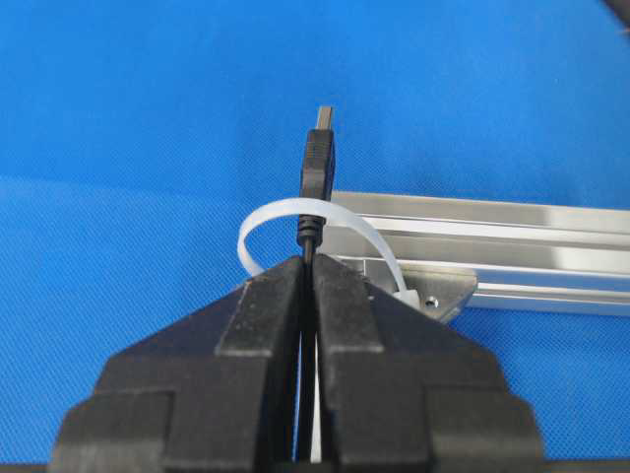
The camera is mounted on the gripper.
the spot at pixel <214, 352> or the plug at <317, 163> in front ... the spot at pixel <214, 352>
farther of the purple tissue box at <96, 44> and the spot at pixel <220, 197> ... not visible
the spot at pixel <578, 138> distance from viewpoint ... 27 centimeters
